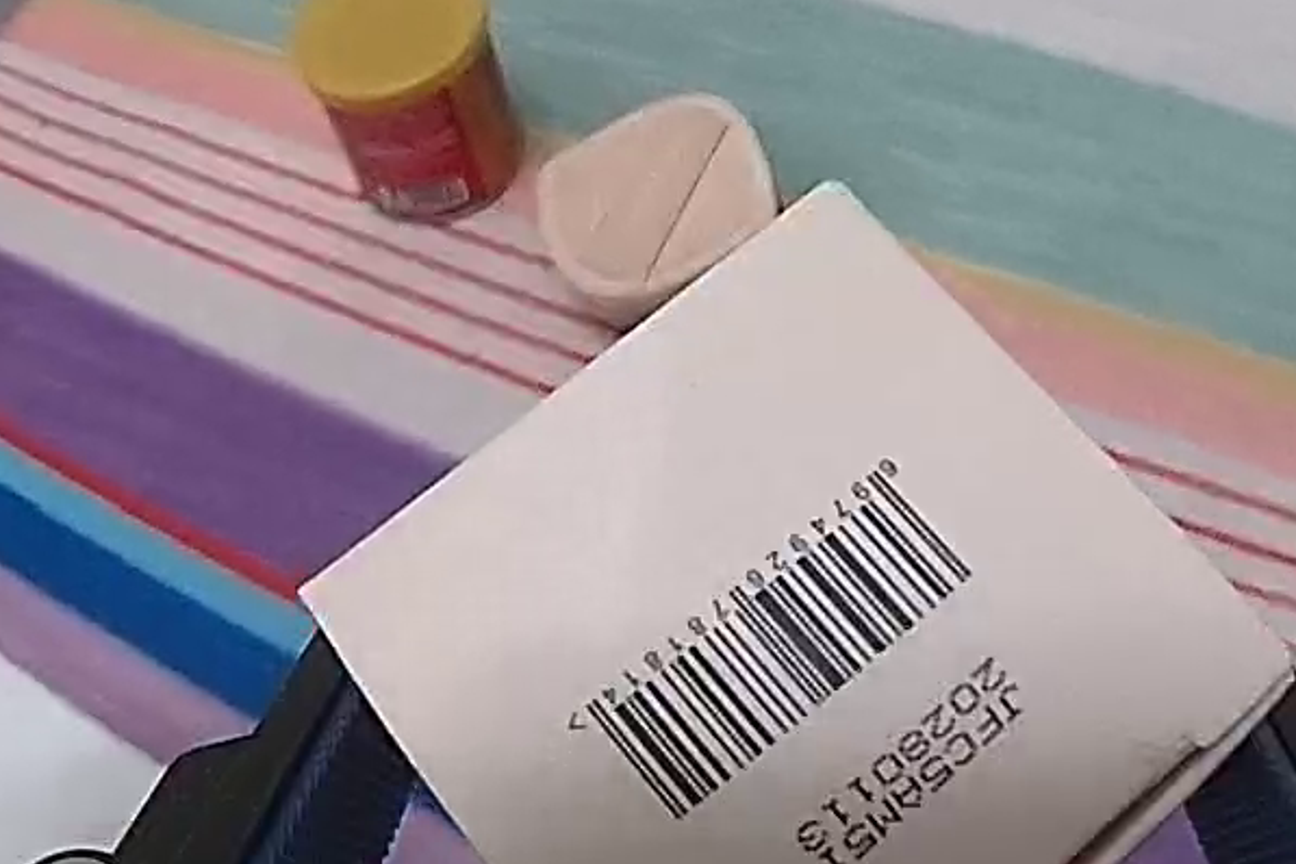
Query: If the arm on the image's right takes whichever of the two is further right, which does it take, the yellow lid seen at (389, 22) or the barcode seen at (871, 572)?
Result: the barcode
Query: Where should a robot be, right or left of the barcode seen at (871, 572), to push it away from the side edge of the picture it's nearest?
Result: right
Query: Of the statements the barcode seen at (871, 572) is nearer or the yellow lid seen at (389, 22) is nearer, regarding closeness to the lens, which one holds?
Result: the barcode is nearer
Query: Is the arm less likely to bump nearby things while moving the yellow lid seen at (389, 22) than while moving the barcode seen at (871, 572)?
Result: no
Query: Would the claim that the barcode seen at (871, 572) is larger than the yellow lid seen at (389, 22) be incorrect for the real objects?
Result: yes
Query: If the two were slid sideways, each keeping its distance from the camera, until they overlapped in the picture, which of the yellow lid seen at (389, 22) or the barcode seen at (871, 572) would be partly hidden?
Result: the yellow lid
